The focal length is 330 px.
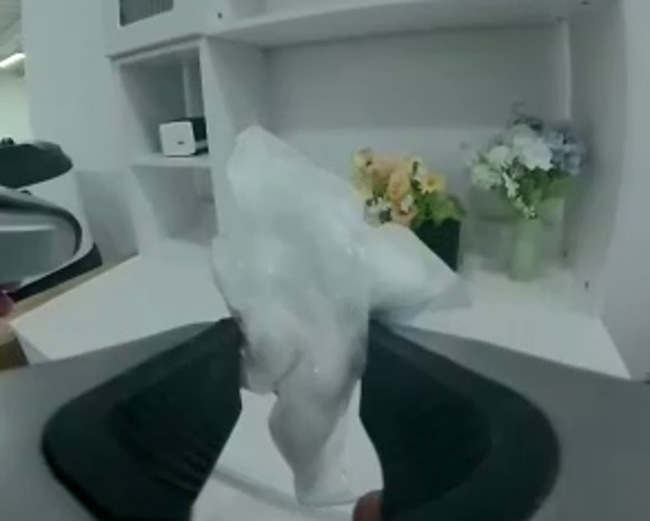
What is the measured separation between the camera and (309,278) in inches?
3.95

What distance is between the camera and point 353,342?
0.321ft

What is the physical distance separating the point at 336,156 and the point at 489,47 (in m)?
0.426

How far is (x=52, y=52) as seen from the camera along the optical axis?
0.990 meters

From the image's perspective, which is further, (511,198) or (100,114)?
(100,114)

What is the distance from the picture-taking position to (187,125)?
25.16 inches

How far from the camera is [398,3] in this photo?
0.384 metres

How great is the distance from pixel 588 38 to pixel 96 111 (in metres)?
1.494

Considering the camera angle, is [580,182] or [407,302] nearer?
[407,302]

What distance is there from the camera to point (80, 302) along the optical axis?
610 millimetres

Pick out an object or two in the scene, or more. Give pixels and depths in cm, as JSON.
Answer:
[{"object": "wad", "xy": [300, 269], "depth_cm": 10.1}]

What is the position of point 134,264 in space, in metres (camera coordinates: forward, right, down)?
(0.765, -0.465, 0.030)

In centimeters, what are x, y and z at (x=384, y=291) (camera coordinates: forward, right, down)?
(9.8, 1.7, 0.9)

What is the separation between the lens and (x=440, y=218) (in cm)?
52.2

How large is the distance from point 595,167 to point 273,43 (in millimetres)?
700

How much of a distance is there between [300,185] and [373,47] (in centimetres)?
69.4

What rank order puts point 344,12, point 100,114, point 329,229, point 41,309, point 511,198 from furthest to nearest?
point 100,114
point 41,309
point 511,198
point 344,12
point 329,229

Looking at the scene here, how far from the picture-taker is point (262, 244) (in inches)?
4.10
